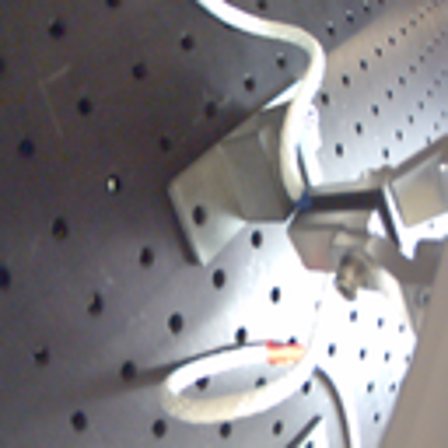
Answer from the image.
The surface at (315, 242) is 45 millimetres above the table.
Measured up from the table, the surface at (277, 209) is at 27 millimetres.
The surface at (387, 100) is 0 millimetres above the table.
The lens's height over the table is 133 millimetres.
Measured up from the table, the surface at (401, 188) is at 75 millimetres.
